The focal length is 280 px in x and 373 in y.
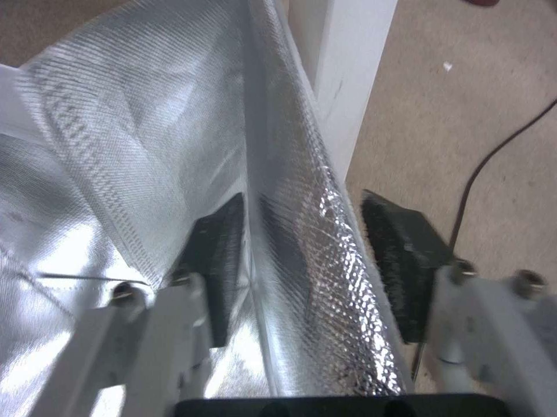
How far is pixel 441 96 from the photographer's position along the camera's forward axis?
62.3 centimetres

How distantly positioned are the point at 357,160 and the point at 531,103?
47.7 cm

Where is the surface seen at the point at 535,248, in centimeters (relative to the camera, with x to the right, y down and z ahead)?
(41.8, 4.5, 45.2)

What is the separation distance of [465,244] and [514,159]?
8.99 inches

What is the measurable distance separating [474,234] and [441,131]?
189mm

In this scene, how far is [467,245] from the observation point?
44.2 cm

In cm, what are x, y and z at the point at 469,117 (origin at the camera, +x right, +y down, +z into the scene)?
(41.0, -15.1, 59.6)

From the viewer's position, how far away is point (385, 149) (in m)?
0.527

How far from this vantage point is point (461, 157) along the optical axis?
53.7 cm

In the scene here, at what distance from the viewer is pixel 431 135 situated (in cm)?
56.0

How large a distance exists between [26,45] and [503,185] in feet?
3.121

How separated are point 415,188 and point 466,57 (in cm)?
42.5

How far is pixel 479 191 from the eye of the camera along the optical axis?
498mm

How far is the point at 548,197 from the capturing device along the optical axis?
50.6cm

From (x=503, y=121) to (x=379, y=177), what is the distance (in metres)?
0.340

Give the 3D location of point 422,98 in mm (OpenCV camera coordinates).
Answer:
(315, -185, 613)

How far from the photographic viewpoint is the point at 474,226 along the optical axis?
0.462m

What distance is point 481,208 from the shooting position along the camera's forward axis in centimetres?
48.0
